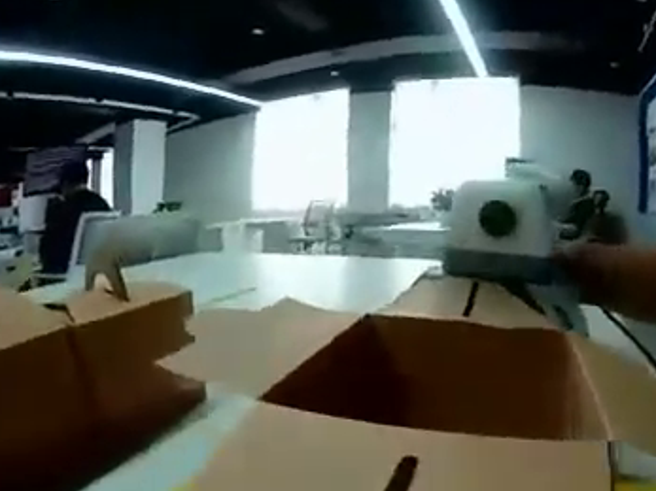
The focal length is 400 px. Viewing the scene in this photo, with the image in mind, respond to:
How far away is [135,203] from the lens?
17.199 ft

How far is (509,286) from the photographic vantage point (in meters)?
0.235

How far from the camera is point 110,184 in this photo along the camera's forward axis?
213.10 inches

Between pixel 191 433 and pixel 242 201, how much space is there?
5.266 m

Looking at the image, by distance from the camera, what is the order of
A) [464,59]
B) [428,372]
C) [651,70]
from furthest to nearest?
[464,59], [651,70], [428,372]

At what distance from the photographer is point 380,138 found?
15.148 ft

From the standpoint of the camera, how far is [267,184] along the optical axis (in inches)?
210.62

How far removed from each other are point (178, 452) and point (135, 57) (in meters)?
4.453

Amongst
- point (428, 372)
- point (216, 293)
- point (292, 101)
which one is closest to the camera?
point (428, 372)

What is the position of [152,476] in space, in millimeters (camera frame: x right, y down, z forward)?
(-108, 123, 184)

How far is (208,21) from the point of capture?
3.180m

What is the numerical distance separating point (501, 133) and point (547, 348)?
14.243 feet

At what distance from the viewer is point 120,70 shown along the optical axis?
140.23 inches

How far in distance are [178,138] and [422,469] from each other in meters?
6.475

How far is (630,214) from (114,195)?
6.646 m

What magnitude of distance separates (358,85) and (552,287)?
4906 millimetres

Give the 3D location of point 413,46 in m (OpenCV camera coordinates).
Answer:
(0.758, -2.074, 3.692)

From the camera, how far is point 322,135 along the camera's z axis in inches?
195.57

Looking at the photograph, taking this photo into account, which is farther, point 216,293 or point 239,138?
point 239,138

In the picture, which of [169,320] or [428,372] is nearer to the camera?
[428,372]

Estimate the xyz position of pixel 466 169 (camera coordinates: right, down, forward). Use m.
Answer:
(1.471, -0.863, 4.132)

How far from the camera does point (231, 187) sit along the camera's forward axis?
17.756ft

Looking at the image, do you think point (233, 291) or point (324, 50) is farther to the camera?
point (324, 50)
